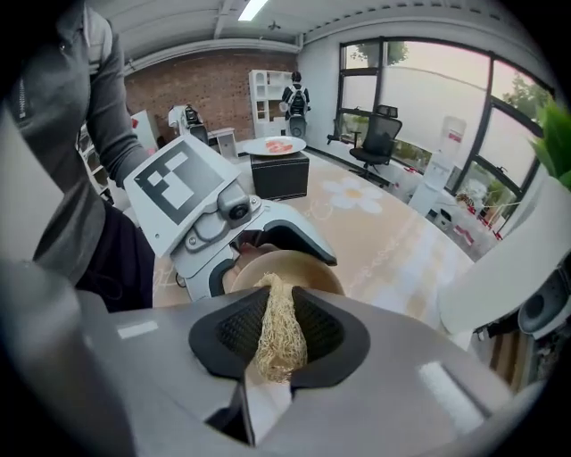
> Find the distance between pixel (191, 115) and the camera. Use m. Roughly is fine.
Looks like 1.79m.
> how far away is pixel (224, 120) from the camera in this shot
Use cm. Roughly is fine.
It's 235cm away.
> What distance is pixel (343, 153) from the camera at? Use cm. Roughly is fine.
The camera is 260cm from pixel (343, 153).
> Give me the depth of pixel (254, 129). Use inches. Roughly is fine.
Its depth is about 109in.
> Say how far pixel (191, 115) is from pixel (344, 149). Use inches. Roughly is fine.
roughly 123in
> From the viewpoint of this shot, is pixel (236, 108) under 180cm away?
no
